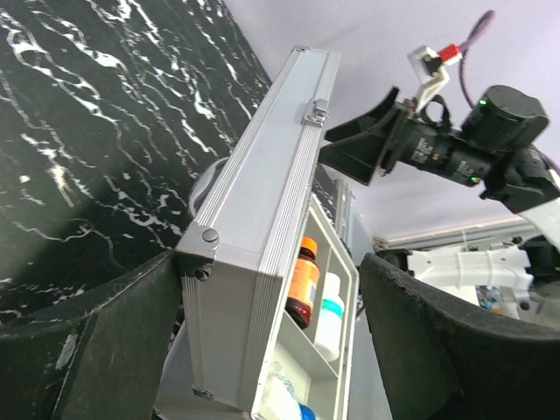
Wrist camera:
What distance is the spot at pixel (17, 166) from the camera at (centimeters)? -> 25.4 centimeters, roughly.
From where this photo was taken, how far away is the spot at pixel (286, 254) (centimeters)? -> Around 14.2 centimeters.
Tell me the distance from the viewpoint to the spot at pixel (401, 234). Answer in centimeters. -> Maybe 102.4 centimeters.
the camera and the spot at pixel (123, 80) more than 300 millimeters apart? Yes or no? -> yes
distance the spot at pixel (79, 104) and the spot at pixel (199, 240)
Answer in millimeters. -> The distance is about 246 millimeters.
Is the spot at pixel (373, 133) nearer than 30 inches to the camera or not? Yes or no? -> yes
